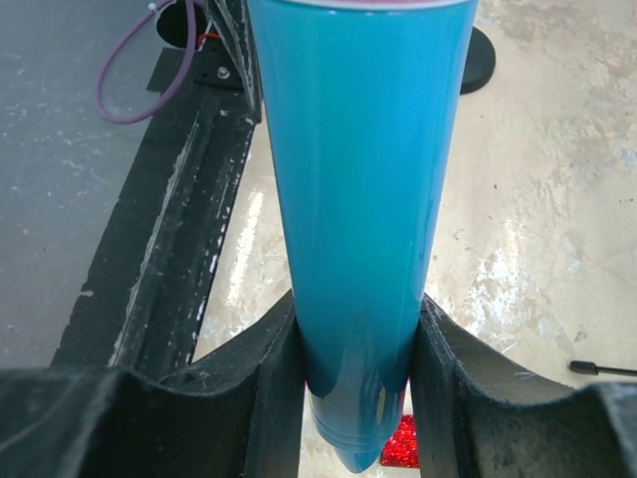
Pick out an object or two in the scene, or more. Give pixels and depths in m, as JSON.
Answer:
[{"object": "light blue microphone", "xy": [360, 179], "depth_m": 0.071}]

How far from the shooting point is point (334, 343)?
10.2 cm

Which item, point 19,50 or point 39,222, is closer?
point 39,222

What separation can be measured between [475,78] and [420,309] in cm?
45.5

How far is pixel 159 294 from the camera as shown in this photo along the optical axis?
1.335ft

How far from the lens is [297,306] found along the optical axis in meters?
0.10

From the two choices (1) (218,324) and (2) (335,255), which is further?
(1) (218,324)

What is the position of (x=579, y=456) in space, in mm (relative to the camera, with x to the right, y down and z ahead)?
(21, 17, 32)

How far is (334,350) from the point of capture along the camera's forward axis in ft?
0.34

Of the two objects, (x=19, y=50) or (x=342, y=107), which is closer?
(x=342, y=107)

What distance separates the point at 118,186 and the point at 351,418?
15.85 inches

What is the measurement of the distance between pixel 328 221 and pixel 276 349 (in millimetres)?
32

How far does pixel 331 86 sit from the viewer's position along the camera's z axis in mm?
62

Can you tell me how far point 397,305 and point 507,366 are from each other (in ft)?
0.09

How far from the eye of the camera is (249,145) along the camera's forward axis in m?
0.47

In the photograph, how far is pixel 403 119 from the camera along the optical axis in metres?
0.07

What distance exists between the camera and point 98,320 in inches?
15.61

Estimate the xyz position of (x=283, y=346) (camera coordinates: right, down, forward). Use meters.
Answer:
(-0.008, 0.024, 0.096)
